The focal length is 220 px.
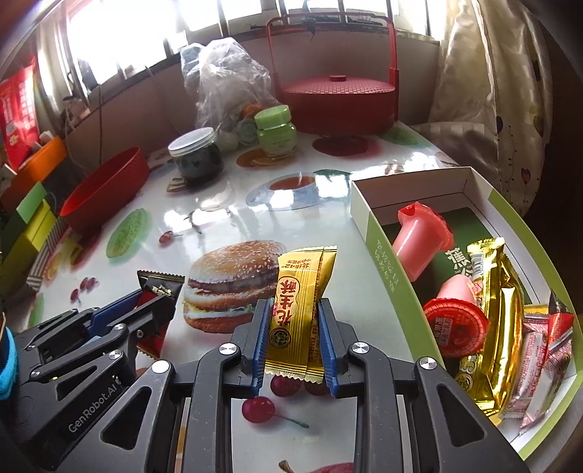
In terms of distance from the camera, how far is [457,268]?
14.2 cm

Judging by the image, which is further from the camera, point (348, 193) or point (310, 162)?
point (310, 162)

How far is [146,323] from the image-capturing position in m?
0.104

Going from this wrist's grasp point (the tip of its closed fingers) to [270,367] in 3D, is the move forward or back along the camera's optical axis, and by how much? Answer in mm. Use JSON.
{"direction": "back", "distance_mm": 24}

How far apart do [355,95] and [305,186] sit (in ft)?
0.584

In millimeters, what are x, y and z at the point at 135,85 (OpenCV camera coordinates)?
(-379, -395, 335)

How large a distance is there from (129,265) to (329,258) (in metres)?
0.218

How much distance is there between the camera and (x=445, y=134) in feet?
1.322

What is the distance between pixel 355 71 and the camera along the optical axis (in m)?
0.403

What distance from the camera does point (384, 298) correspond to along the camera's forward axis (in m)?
0.143

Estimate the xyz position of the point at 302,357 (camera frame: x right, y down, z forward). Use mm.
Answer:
(6, 57, 105)

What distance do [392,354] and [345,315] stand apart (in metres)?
0.041

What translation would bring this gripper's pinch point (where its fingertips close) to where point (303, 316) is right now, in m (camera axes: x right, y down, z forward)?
(0.005, -0.002, -0.021)

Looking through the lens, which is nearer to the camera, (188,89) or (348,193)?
(348,193)

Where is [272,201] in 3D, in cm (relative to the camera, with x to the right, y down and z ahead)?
(-1.9, -4.8, 23.0)

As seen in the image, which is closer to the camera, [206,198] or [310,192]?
[310,192]

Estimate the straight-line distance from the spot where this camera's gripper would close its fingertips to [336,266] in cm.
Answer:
5.5

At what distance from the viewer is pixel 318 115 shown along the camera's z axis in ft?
0.999

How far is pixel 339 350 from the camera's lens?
0.077 m

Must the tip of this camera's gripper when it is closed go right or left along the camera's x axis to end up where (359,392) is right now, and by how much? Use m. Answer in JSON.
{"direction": "right", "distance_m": 0.023}

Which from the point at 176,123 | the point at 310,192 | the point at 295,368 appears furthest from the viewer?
the point at 176,123

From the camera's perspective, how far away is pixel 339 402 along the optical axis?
0.105 metres

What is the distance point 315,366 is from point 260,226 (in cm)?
13.7

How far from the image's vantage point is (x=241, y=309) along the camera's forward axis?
0.509 feet

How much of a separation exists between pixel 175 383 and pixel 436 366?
95 mm

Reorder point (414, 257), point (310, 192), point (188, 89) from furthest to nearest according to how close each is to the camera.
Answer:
1. point (188, 89)
2. point (310, 192)
3. point (414, 257)

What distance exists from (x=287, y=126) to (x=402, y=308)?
0.852 ft
